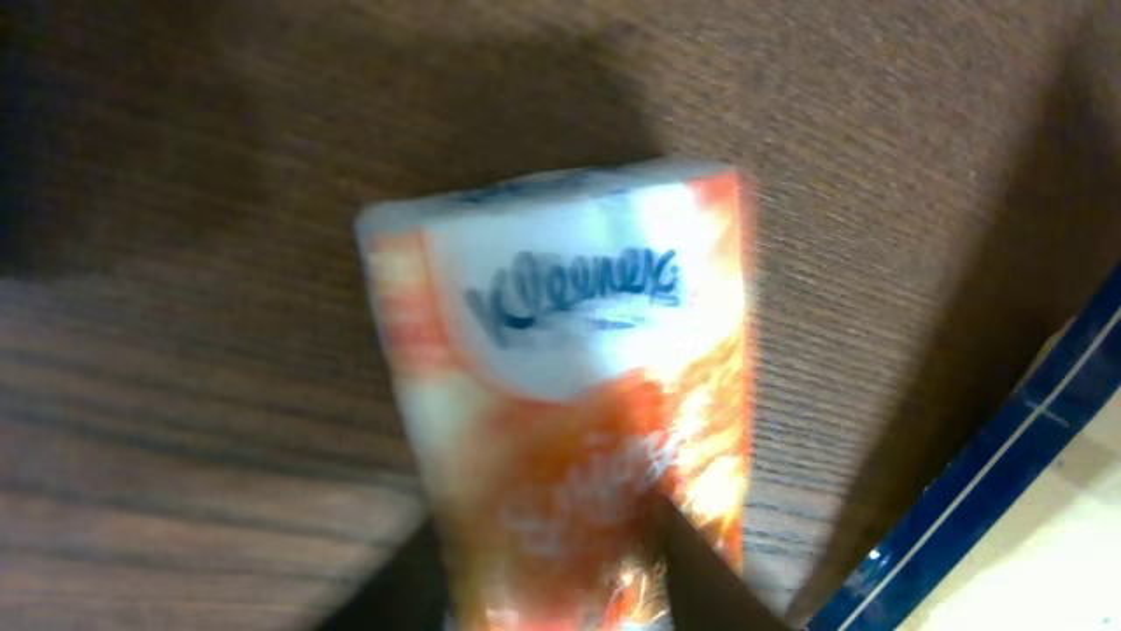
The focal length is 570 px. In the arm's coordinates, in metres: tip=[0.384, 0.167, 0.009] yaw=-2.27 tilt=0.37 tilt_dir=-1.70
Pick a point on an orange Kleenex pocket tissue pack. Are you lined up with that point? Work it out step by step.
Orange Kleenex pocket tissue pack: at (571, 404)
Spot straight below the gripper: (554, 522)
Gap right in the image ≈ -0.002 m
Gap up in the image ≈ 0.026 m
Image right, in the arm's axes = (cos(yaw), sin(yaw)) = (cos(-2.27), sin(-2.27)) = (-0.644, -0.765)
Image up, in the arm's axes = (-sin(yaw), cos(yaw)) = (0.765, -0.644)
Move = gap right × image right + gap up × image up = -0.002 × (-0.644, -0.765) + 0.026 × (0.765, -0.644) = (0.021, -0.015) m
Target = tip + move = (0.384, 0.167) + (0.021, -0.015) = (0.405, 0.152) m
Distance to move = √(0.021² + (-0.015)²) = 0.026 m
Lined up (within 0.02 m)? 0.026 ≥ 0.02, so no
